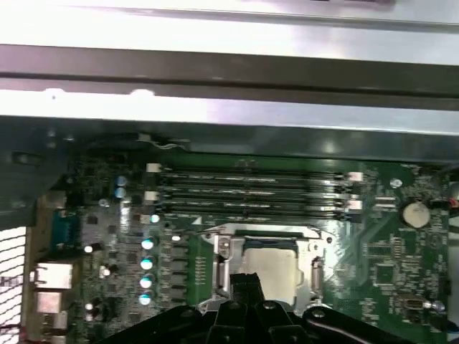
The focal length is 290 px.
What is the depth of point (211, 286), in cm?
21.8
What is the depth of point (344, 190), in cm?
21.4
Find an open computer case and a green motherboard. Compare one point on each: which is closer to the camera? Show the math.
Open computer case: pixel (230, 115), depth ≈ 7.4 cm
Green motherboard: pixel (387, 276), depth ≈ 22.1 cm
Compare the depths: 7.4 < 22.1
Answer: open computer case
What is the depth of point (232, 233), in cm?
21.8
